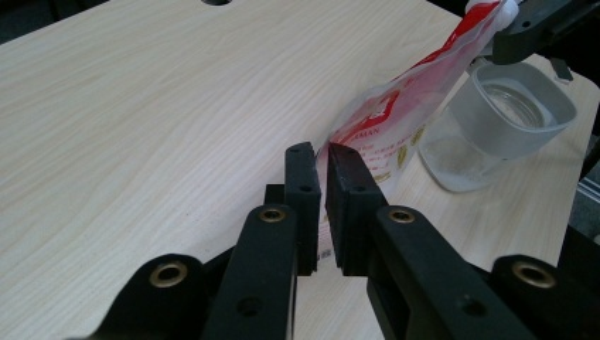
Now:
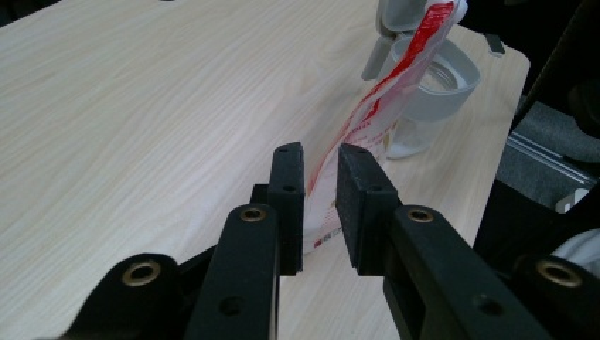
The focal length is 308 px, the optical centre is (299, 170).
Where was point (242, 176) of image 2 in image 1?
hidden
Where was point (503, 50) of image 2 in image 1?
[570, 76]
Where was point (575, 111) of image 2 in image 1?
out of view
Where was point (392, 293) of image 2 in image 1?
on the gripper
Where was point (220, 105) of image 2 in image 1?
[269, 120]
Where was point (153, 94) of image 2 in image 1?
[200, 103]
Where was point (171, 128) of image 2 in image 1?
[218, 142]
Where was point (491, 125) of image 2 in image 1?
[561, 160]
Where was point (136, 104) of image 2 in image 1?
[182, 113]
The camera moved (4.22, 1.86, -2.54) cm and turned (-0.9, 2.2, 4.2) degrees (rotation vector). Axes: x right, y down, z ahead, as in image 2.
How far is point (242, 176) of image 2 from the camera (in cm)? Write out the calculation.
Match in image 1: hidden, so can't triangulate
Depth ≈ 30.9 cm
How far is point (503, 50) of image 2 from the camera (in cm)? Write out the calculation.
Match in image 1: (570, 76)
Lens distortion: small
With the camera's turn undone = (570, 76) rotated by (0.9, -2.2, -4.2) degrees = (544, 55)
Parallax in x = 544 - 503 = 41 px
Pixels from centre = 544 - 299 = 245 px
Depth = (focal length · move right - pixels from centre · move ahead) / parallax = (308 · 4.22 - 245 · (-2.54)) / 41 = (1299.76 - (-622.3)) / 41 = 1922.06 / 41 = 46.9 cm
